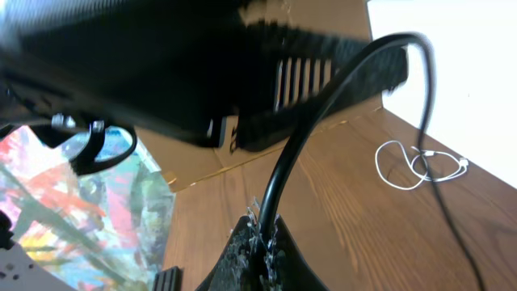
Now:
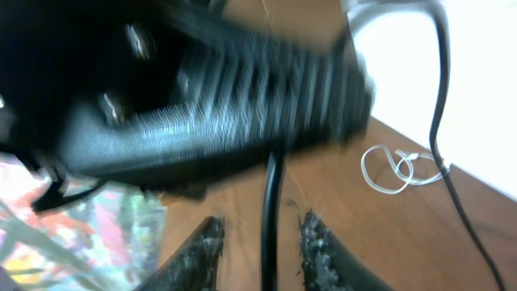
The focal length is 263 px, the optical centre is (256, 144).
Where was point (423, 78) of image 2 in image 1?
[446, 71]
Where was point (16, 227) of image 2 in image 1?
[31, 206]
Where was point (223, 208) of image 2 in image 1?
[231, 199]
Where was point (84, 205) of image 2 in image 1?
[96, 188]
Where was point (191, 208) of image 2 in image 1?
[199, 197]
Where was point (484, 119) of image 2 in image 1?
[510, 115]
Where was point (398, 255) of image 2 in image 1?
[410, 251]
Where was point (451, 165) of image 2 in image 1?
[470, 163]
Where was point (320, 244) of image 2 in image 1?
on the gripper
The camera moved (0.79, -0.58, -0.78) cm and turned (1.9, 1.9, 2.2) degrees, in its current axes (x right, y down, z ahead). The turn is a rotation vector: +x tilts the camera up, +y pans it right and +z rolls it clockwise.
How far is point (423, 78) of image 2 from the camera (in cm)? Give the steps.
Match in image 1: (446, 71)
Lens distortion: small
Corrected for the turn = (446, 71) rotated by (-1.9, -1.9, -2.2) degrees = (429, 75)
Disparity in x = 429 − 423 = 6 px, too small to triangulate
Depth ≈ 59.2 cm
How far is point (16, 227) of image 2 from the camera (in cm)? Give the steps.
Match in image 1: (31, 206)
Lens distortion: small
Corrected for the turn = (31, 206) rotated by (-1.9, -1.9, -2.2) degrees = (16, 226)
Disparity in y = 226 − 227 = -1 px, too small to triangulate
Depth ≈ 92.2 cm
